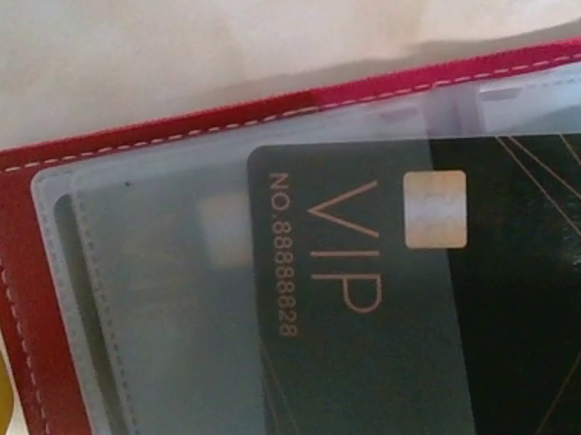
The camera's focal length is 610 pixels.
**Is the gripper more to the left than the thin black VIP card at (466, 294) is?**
Yes.

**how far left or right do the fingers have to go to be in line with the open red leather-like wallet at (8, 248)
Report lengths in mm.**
left: 47

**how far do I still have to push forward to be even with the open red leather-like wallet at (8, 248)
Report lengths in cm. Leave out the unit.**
0.9

